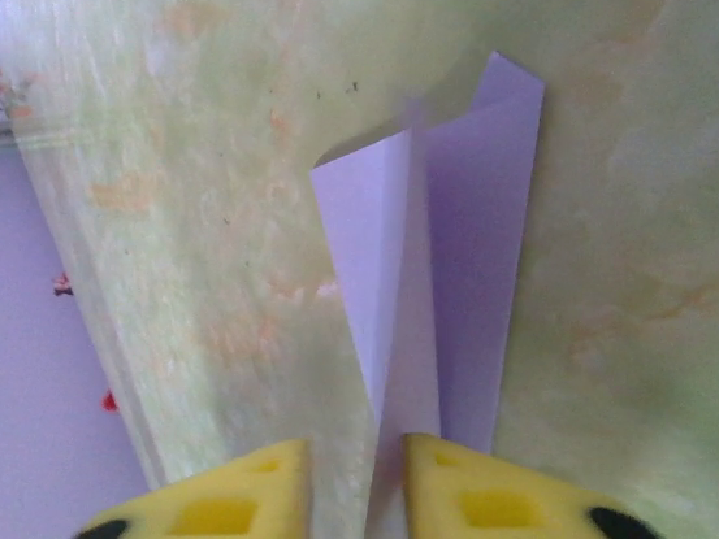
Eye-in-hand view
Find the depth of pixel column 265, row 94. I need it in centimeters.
Maybe 17.2 cm.
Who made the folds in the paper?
The photo can't tell us who folded it.
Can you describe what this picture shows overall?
A pale purple piece of folded paper, shaped like a paper plane, lies on a greenish, marble-patterned surface. Two yellow gripper fingers reach in from the bottom edge, close to the folded paper. A lilac area with a couple of small red things near it is visible on the left.
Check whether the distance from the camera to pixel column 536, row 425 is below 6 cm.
No.
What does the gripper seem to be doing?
Picking up or placing a paper plane
